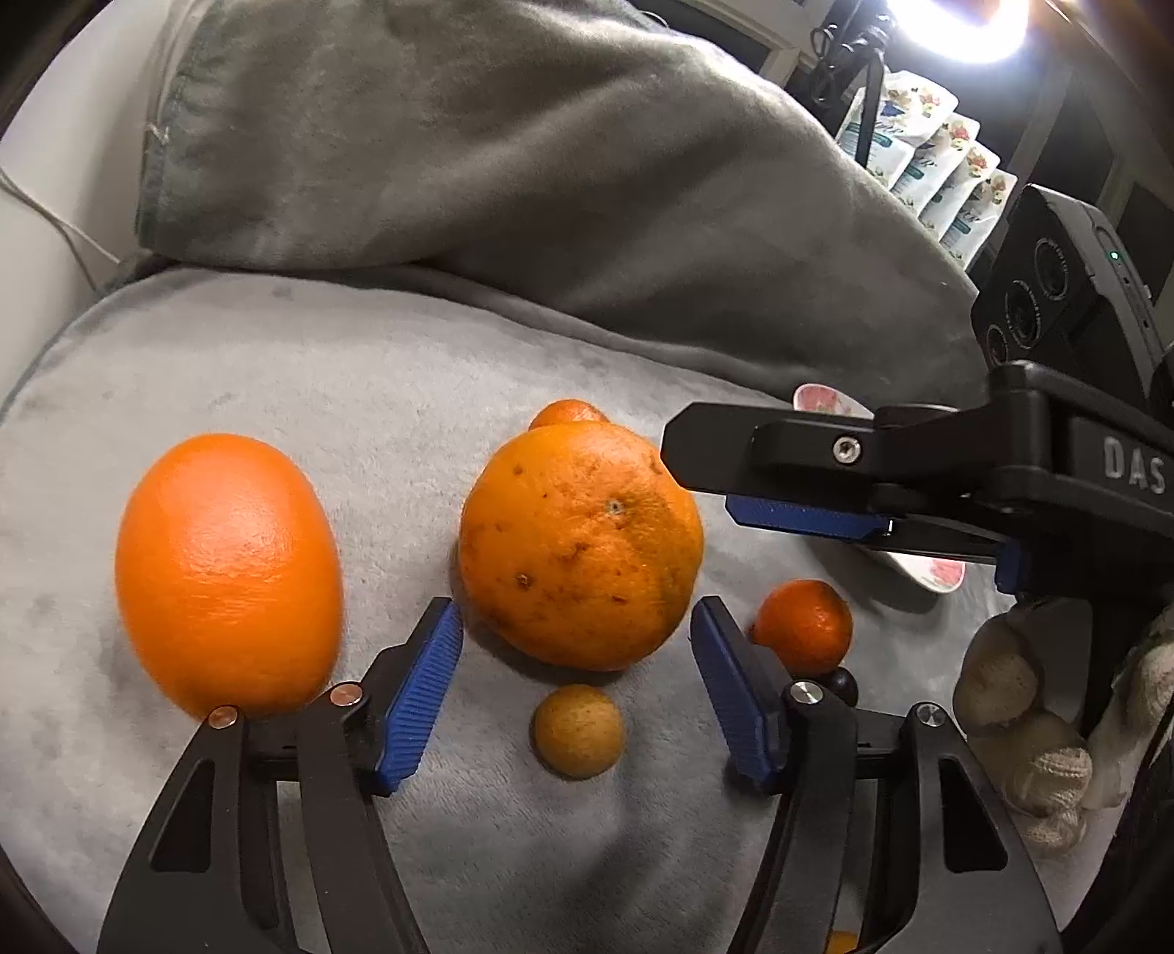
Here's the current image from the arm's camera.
### Which object is physically narrower, the small tan round fruit at pixel (577, 720) or the bumpy orange at pixel (580, 538)?
The small tan round fruit

### Imagine sliding the bumpy orange at pixel (580, 538) to where the small tan round fruit at pixel (577, 720) is: how far left/right, up/down and forward/back does it go, by the camera's axes? No need to be exact.
Left 0cm, down 5cm and back 0cm

